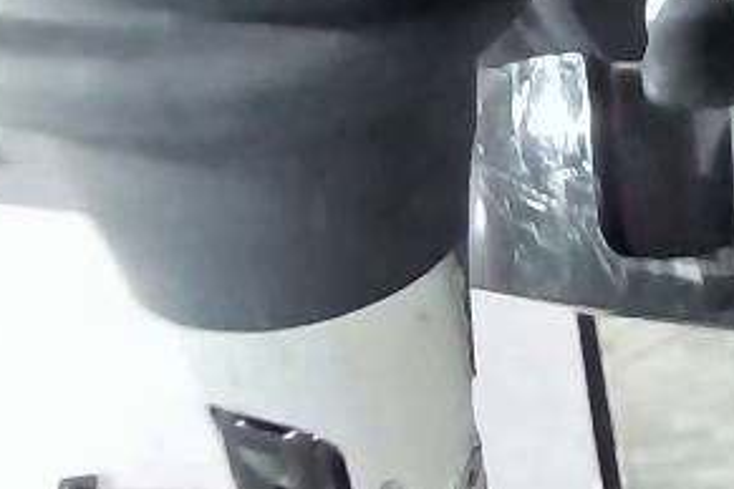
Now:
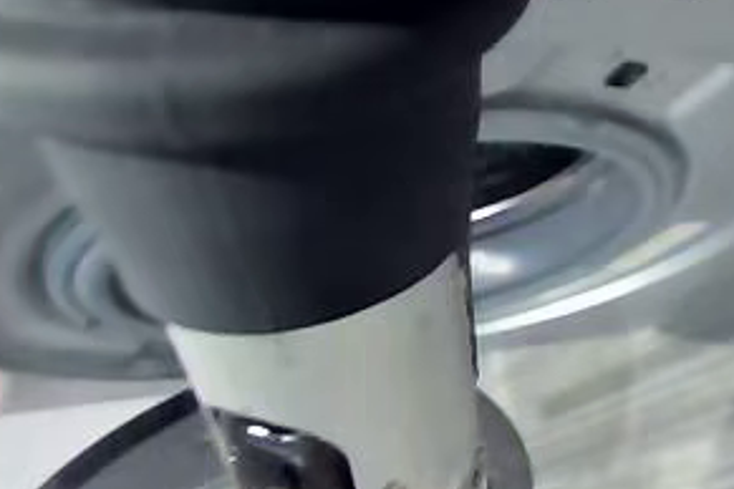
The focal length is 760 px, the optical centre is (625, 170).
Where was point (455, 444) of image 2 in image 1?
on the gripper
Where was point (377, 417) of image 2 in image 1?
on the gripper
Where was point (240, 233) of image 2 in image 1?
on the gripper
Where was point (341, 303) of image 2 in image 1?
on the gripper
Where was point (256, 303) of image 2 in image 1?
on the gripper
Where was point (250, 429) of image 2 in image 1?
on the gripper
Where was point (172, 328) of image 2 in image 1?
on the gripper
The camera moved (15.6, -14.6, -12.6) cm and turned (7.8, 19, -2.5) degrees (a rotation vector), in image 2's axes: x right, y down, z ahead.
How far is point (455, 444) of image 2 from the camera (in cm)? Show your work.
Match in image 1: it moves with the camera, so can't triangulate
Depth by eye ≈ 8.5 cm
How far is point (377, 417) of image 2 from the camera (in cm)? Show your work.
Match in image 1: it moves with the camera, so can't triangulate
Depth by eye ≈ 7.6 cm
